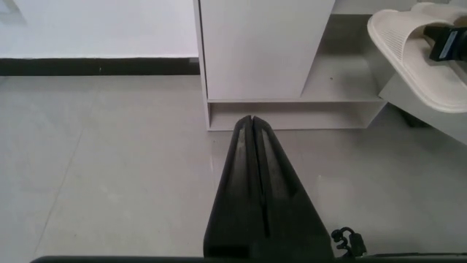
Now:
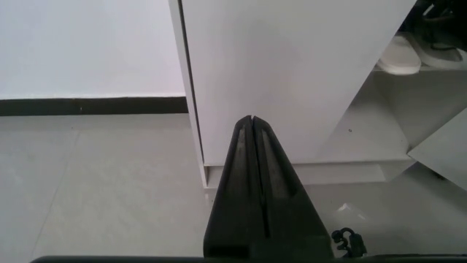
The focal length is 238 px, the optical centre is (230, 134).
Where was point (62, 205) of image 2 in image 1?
[89, 143]
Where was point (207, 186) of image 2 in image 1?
[210, 128]
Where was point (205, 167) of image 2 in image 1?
[209, 105]
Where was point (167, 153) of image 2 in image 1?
[176, 104]
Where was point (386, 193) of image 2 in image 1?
[363, 134]
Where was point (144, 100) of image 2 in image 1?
[156, 60]
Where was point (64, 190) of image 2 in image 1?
[90, 132]
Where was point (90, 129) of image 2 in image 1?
[108, 86]
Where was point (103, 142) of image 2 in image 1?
[120, 96]
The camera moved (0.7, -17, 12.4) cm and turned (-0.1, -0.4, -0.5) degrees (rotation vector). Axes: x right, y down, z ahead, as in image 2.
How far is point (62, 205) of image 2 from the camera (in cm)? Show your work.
Same point in image 1: (89, 143)
Lens distortion: small
Corrected for the turn = (89, 143) rotated by (0.1, 0.4, 0.5) degrees = (91, 141)
Shift in y = 141 - 205 = -64 px
Pixels from centre = 141 - 134 = 7 px
Depth = (focal length * move down - pixels from centre * move ahead) / shift = (238 * (-17) - 7 * 12.4) / (-64) = (-4046 - 86.8) / (-64) = -4132.8 / (-64) = 64.6 cm
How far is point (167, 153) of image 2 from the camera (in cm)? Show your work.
Same point in image 1: (176, 104)
Lens distortion: small
Corrected for the turn = (176, 104) rotated by (0.1, 0.4, 0.5) degrees = (178, 103)
Shift in y = 103 - 153 = -50 px
Pixels from centre = 103 - 134 = -31 px
Depth = (focal length * move down - pixels from centre * move ahead) / shift = (238 * (-17) - (-31) * 12.4) / (-50) = (-4046 - (-384.4)) / (-50) = -3661.6 / (-50) = 73.2 cm
